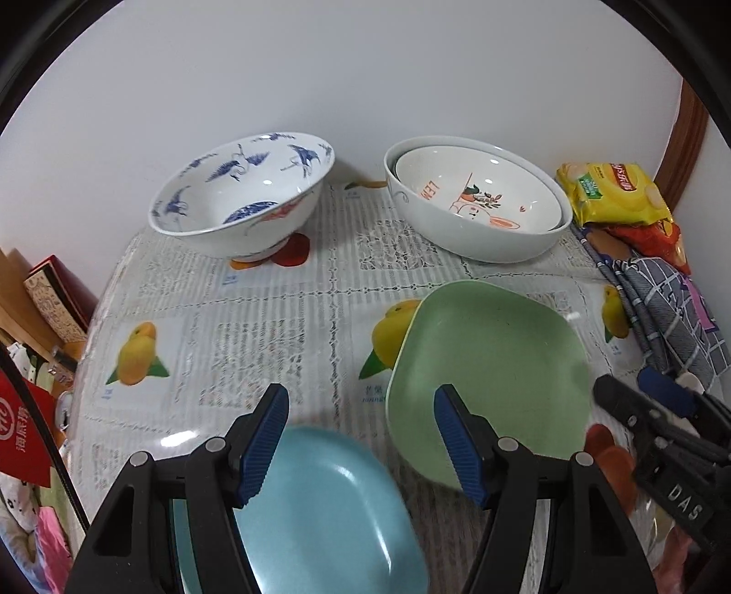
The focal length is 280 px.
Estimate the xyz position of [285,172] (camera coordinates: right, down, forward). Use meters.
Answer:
(-0.083, -0.160, 0.273)

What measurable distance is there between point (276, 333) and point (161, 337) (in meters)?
0.12

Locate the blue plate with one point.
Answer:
(329,517)

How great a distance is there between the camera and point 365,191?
0.32m

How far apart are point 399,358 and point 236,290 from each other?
0.517 ft

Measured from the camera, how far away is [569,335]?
0.17 metres

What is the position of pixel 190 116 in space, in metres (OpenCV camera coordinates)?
(-0.200, -0.235, 0.218)

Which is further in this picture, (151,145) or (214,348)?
(151,145)

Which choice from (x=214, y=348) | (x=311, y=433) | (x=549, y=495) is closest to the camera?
(x=549, y=495)

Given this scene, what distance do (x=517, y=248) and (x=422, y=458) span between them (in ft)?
0.56

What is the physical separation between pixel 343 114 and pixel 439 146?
11.7 centimetres

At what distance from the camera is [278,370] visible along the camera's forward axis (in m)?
0.19

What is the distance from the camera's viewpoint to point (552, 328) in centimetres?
17.7

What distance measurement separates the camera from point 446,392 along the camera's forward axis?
103 mm

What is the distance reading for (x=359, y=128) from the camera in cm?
27.4

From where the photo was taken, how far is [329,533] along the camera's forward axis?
0.12 meters

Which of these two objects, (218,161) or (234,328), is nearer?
(234,328)

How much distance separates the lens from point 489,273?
237 mm

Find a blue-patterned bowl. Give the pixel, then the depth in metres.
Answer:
(242, 197), 0.278 metres
